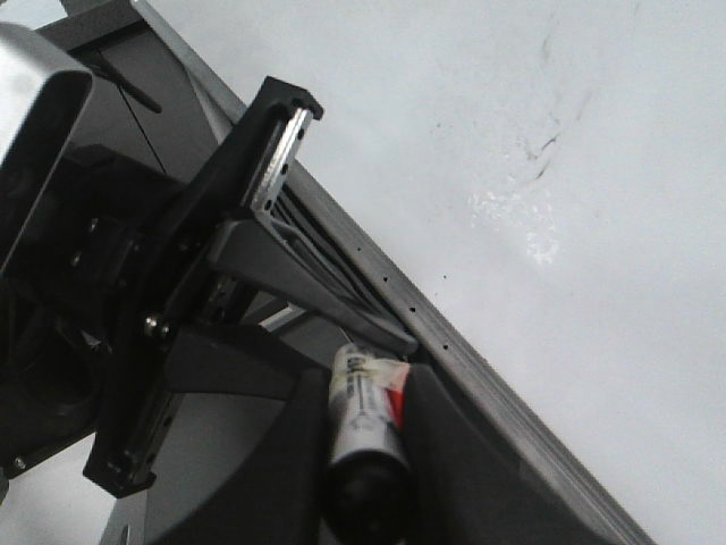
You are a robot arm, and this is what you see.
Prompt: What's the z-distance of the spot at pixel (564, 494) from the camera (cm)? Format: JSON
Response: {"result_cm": 24.2}

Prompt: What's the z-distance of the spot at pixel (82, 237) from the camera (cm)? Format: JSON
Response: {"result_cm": 18.8}

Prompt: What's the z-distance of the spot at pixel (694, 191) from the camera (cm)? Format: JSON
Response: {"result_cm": 22.7}

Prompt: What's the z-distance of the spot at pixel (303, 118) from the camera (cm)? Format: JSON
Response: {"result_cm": 20.9}

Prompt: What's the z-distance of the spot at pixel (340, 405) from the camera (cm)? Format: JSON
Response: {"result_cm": 10.1}

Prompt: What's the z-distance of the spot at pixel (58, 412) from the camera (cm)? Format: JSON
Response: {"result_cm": 39.2}

